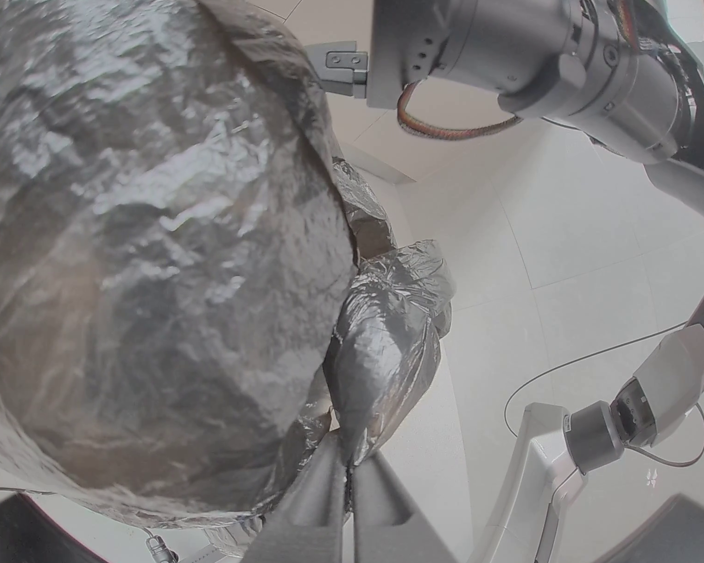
Prompt: What's the distance between point column 457, row 218 and point column 451, row 221? [centimeters]
Response: 2.5cm

Prompt: Give me the range from the camera to point column 500, row 263. [centimeters]
Response: 78.5cm

Prompt: From this vantage point, how far off is point column 418, row 145? [centimeters]
Response: 80.1cm

